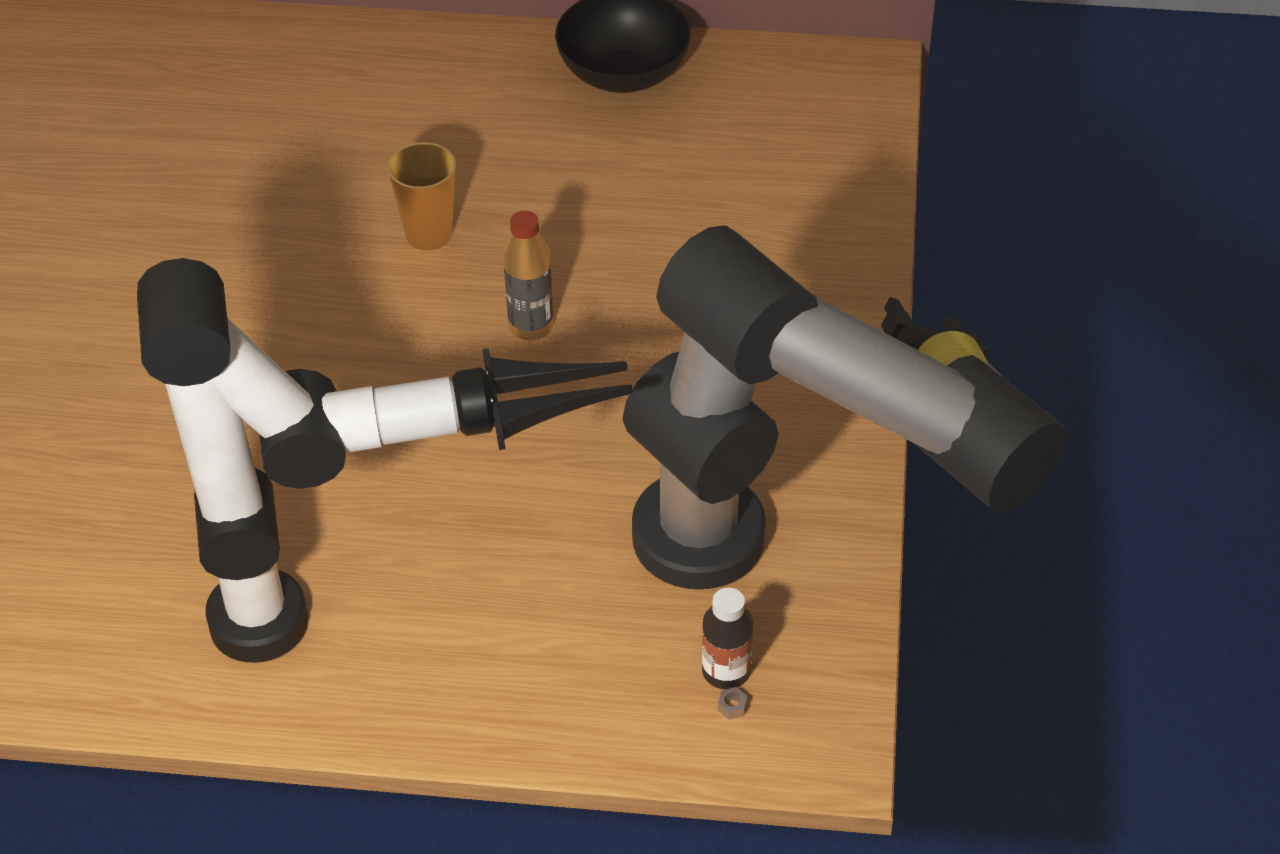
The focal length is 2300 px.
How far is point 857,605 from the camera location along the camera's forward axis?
7.506 ft

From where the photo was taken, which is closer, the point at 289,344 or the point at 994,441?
the point at 994,441

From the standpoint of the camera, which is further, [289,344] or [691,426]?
[289,344]

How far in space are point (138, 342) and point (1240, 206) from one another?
6.050ft

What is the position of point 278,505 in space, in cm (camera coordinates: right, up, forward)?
(-37.5, -8.1, 238.0)

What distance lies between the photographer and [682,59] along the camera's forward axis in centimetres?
277.9

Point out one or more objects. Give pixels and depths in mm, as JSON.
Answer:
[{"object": "bottle", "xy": [727, 640], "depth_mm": 2164}, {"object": "nut", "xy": [734, 696], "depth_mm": 2208}]

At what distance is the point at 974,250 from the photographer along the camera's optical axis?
3.530 metres

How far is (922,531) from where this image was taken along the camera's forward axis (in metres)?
3.165

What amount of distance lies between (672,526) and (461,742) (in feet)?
0.992

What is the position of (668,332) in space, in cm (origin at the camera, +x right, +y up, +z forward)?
(3.2, 10.4, 253.9)

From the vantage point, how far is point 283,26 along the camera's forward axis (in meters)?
2.898

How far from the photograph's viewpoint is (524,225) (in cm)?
242.6

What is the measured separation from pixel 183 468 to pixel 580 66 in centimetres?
71.2

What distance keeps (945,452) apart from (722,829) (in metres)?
0.874

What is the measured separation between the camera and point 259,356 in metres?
1.999

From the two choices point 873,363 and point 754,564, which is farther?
point 754,564

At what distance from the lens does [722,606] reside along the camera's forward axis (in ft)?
7.054
